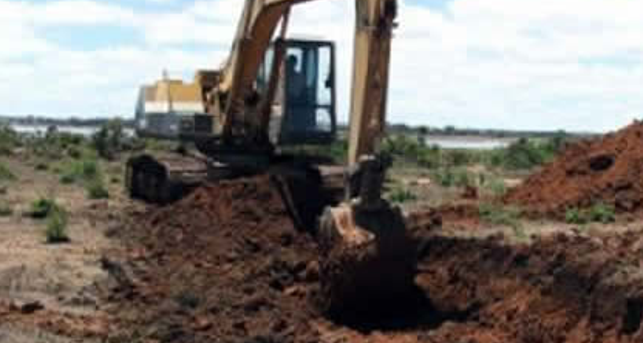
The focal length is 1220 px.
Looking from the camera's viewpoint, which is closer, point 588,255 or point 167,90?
point 588,255

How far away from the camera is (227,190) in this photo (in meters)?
19.7

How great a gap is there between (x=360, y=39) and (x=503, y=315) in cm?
376

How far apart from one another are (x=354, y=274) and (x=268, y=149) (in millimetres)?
9006

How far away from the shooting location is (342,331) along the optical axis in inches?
548

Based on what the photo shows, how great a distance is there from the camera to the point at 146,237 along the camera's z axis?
19.6m

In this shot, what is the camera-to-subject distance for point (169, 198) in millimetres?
22207

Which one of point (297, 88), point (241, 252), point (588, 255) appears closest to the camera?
point (588, 255)

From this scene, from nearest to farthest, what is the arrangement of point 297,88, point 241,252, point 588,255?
point 588,255 < point 241,252 < point 297,88

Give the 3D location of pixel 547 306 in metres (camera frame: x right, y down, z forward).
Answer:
(2.62, 1.57, 14.00)

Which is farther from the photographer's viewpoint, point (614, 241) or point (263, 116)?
point (263, 116)

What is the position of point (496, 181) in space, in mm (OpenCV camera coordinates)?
(5195, 298, 35844)

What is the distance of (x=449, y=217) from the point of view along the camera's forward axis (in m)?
19.6

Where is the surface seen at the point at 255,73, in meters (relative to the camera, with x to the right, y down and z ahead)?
(-1.17, -1.75, 21.70)

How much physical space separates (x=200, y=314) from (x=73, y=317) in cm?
140

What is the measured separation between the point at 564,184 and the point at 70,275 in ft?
31.9

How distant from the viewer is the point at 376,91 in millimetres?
14354

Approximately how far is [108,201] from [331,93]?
7.87 meters

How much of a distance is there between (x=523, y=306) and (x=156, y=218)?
8250 millimetres

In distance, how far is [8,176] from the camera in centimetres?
3375

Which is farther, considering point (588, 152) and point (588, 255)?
point (588, 152)

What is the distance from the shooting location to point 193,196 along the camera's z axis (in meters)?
20.4

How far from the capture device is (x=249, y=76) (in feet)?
71.2
